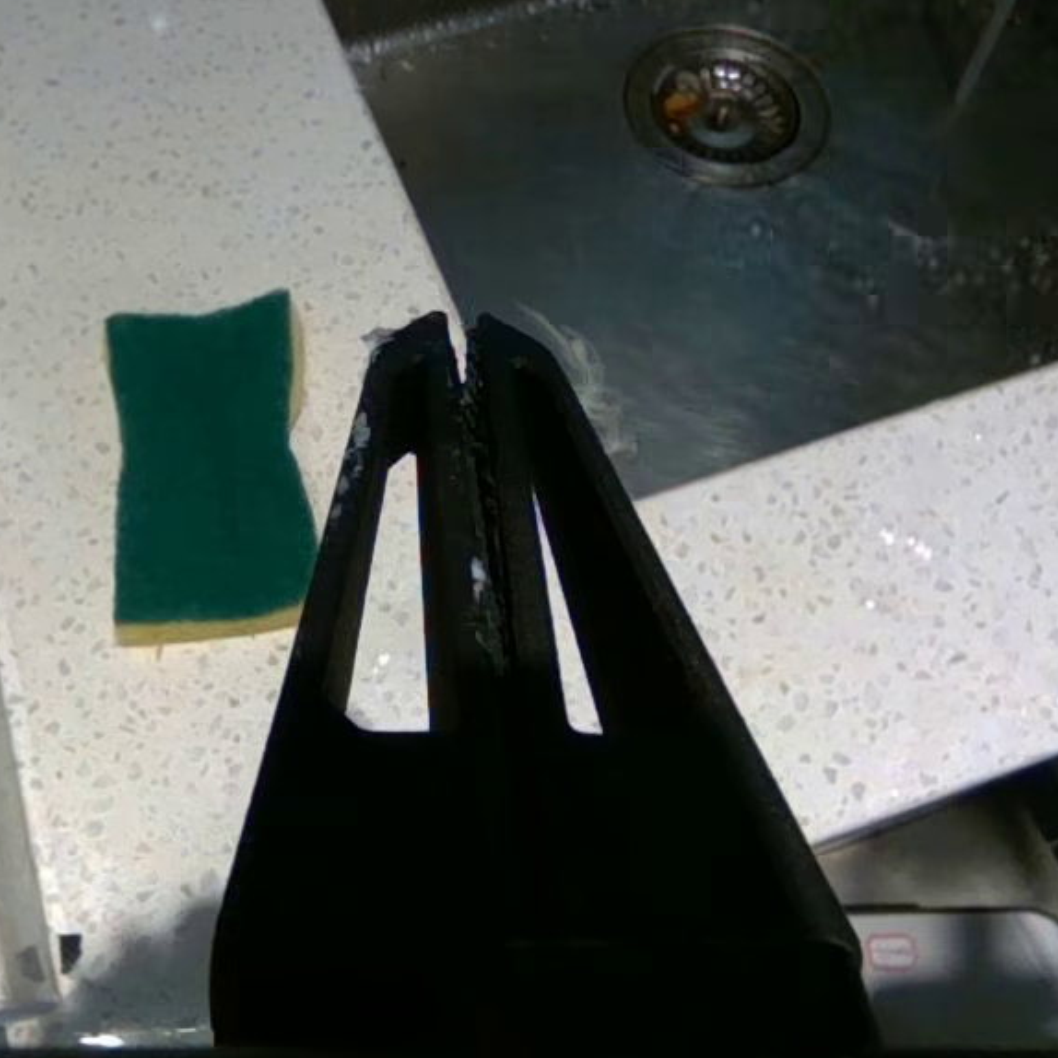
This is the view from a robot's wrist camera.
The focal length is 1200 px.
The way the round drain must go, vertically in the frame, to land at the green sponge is down.
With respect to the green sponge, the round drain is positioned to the right in the frame.
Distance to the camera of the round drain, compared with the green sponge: farther.
